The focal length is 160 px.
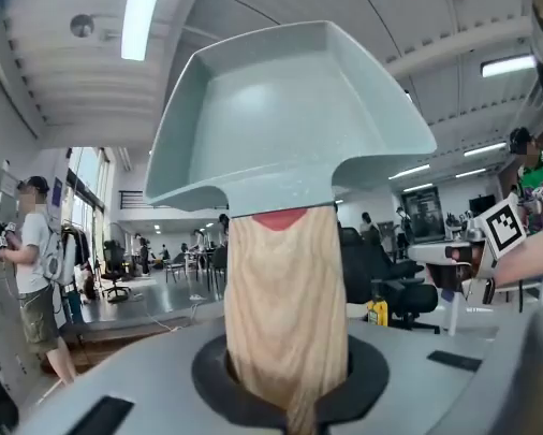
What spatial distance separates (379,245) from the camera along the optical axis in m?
1.36

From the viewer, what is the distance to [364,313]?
0.93 m

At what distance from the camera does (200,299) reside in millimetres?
2411

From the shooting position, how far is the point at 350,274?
1225mm

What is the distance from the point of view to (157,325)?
153.0 cm

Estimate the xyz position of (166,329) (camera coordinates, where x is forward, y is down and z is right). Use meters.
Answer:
(1.502, 1.299, -1.255)

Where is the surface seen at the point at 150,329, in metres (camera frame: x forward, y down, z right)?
(1.454, 1.311, -1.465)

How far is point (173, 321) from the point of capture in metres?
1.67

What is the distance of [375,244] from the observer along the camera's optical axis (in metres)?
1.33

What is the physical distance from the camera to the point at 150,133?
1898 mm

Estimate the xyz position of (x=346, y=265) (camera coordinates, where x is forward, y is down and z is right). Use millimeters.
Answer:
(1272, 415, 638)

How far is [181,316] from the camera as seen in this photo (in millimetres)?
1816
